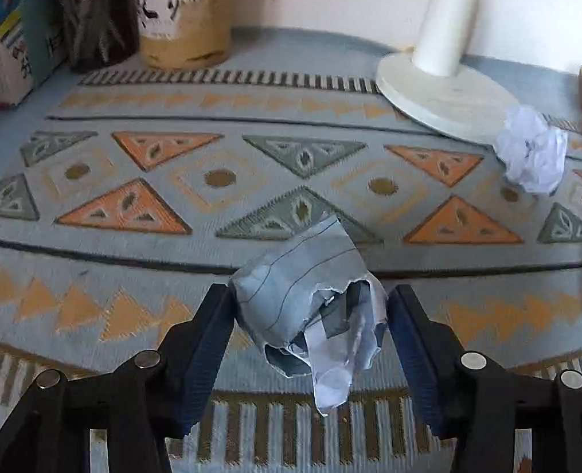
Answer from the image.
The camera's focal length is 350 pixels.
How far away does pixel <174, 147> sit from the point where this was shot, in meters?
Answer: Estimated at 0.223m.
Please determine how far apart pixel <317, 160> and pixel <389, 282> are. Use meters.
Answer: That's roughly 0.096m.
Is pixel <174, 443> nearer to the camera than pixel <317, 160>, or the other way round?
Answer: The nearer one is pixel <174, 443>.
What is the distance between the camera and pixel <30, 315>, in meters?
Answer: Around 0.136m.
